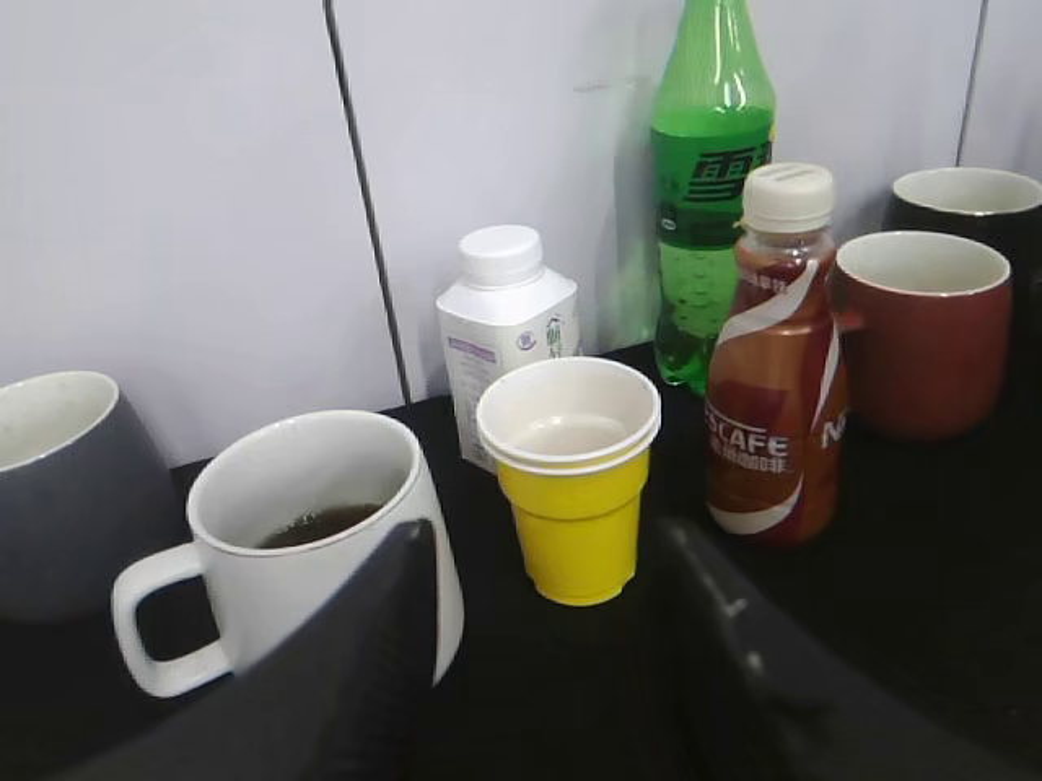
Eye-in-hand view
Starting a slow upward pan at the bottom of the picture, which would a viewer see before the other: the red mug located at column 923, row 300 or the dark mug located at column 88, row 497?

The dark mug.

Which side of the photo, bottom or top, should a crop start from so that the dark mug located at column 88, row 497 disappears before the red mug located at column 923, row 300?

Bottom.

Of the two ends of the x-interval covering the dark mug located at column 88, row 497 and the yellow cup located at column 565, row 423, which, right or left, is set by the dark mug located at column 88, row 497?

Left.

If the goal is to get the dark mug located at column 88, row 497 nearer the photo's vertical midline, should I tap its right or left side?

Left.

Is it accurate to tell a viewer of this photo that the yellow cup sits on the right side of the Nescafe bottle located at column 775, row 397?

No.

